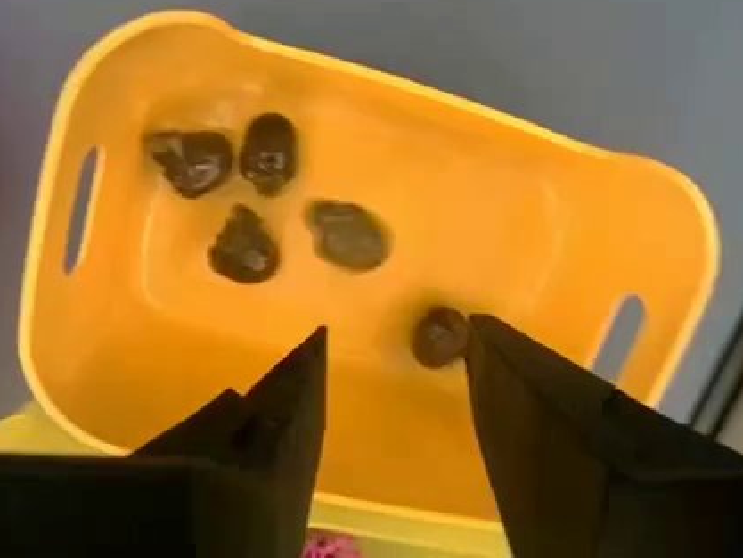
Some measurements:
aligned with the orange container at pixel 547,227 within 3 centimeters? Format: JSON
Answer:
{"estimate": false}
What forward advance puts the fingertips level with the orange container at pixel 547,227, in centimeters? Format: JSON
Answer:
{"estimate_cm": 8.3}
